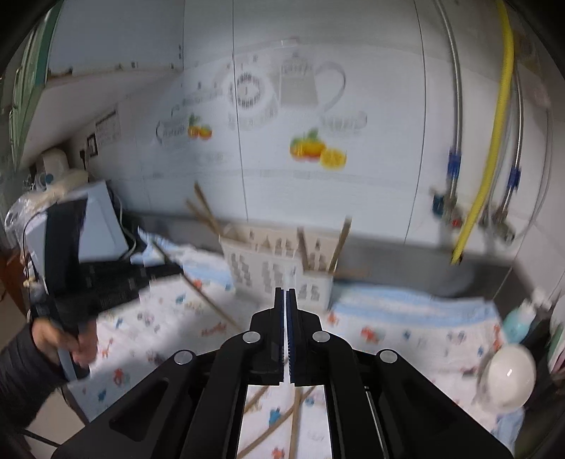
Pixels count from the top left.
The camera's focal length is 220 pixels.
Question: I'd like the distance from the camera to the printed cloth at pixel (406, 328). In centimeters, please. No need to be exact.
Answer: Around 33 cm

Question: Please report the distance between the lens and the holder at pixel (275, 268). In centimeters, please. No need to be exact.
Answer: Around 34 cm

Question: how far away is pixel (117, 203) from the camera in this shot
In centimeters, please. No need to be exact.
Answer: Around 54 cm

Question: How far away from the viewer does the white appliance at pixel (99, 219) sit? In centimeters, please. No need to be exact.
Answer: Around 46 cm

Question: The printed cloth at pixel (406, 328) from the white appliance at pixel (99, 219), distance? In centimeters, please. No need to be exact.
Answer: Around 80 cm

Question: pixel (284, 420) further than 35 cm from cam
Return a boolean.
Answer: False

